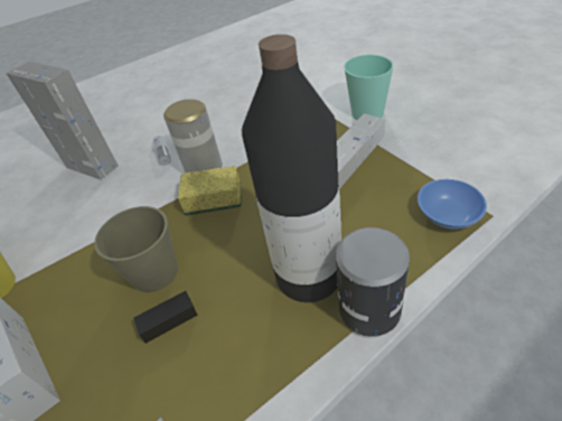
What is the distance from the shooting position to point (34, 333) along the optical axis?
53.5 centimetres

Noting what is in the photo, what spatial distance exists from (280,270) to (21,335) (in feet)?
0.998

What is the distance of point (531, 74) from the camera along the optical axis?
0.806m

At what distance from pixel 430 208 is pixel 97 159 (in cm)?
55.1

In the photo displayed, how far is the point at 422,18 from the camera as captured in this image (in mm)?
1060

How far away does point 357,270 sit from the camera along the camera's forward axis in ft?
1.312

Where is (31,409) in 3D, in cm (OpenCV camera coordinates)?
(-25.4, 20.3, 45.0)

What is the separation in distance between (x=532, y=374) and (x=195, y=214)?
112.9 centimetres

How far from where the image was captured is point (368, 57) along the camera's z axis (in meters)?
0.738

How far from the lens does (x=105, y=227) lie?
20.80 inches

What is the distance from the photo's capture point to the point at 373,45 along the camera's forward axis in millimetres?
981

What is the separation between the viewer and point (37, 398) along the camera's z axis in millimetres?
447

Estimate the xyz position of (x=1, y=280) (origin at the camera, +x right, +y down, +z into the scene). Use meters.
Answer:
(-0.365, 0.091, 0.570)

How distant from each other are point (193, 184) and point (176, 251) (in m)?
0.105

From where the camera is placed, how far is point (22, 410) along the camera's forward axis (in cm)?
44.3

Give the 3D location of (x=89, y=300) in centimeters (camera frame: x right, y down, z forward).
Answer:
(-24.8, 11.7, 55.8)

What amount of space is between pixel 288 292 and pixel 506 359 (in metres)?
1.041
